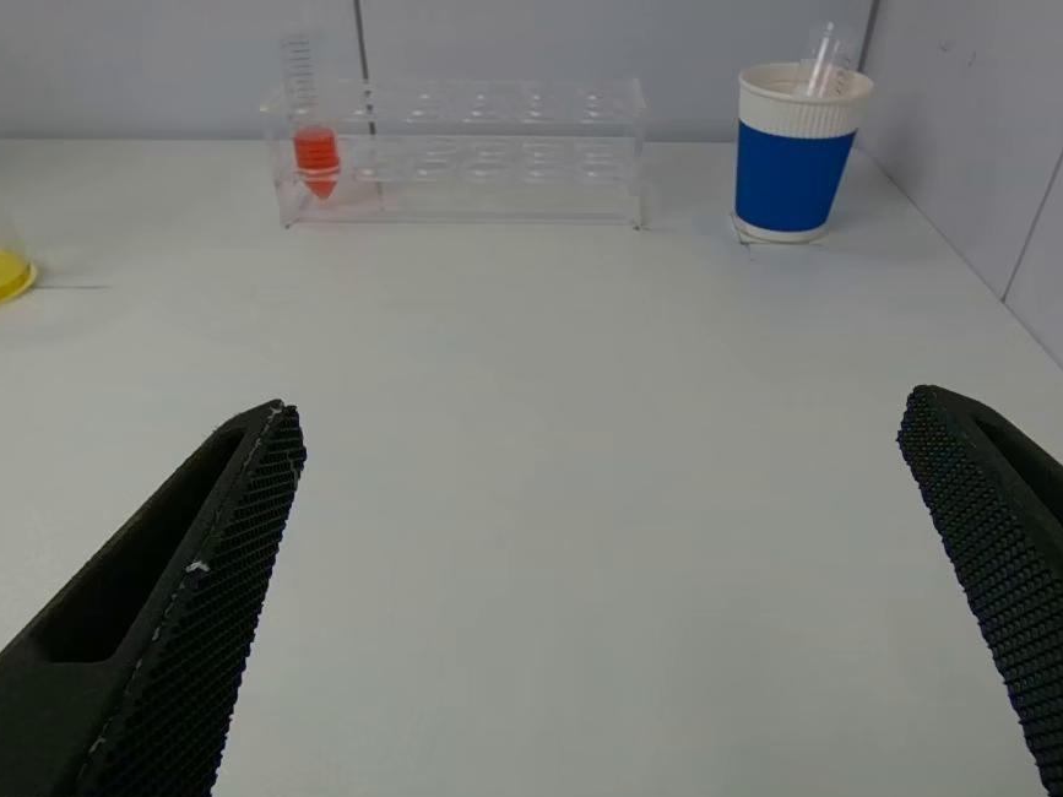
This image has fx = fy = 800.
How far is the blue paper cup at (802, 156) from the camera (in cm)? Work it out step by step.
Actual span: about 11.1 cm
Opposite edges: (798, 242), (807, 63)
Span in the image = sqrt((807 - 798)^2 + (242 - 63)^2) = 179 px
Depth = focal length * actual span / span in the image = 800 * 11.1 / 179 = 49.6 cm
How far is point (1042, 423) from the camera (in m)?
0.362
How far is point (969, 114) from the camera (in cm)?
48.5
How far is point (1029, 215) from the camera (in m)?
0.424
